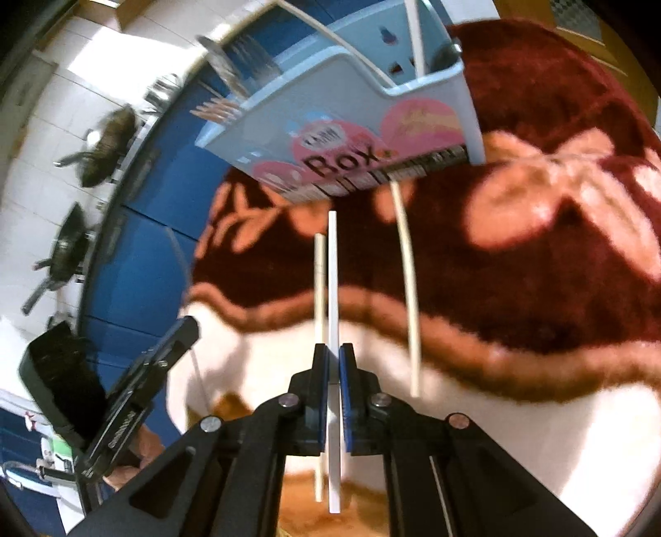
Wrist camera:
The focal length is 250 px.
- Guess how far the light blue plastic utensil box @ (351,136) is from the lens. Reply in plain English.
- Close to 13.5 cm.
- Can you tell how far the red-and-peach fuzzy blanket @ (537,269) is from the camera? Reply in plain English.
- I'd estimate 9.7 cm.
- Check which of the surface at (232,141) and the surface at (404,425) is farther from the camera. Reply in plain English.
- I think the surface at (232,141).
